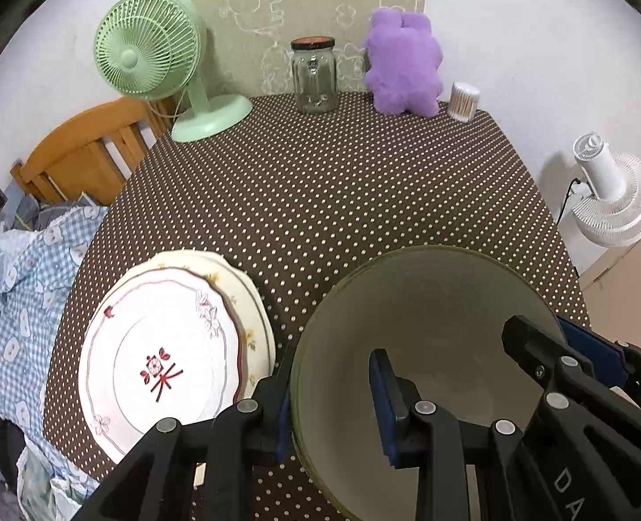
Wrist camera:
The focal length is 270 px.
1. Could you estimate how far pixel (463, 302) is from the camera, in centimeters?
Estimated at 11.9cm.
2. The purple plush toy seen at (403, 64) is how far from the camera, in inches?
Somewhere near 13.8in.
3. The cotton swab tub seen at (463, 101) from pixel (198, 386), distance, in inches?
~22.2in
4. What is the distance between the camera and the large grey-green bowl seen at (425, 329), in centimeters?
12.5cm or so.
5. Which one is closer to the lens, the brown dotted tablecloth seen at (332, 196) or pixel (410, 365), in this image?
Should be pixel (410, 365).
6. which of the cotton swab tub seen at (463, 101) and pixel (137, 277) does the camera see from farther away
the cotton swab tub seen at (463, 101)
